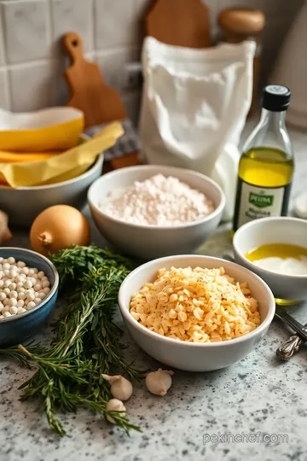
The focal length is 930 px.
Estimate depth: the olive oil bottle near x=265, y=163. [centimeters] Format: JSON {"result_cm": 113.9}
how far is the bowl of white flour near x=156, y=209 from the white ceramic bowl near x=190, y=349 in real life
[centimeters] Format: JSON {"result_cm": 24.5}
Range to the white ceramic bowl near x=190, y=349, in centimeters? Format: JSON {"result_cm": 90.2}
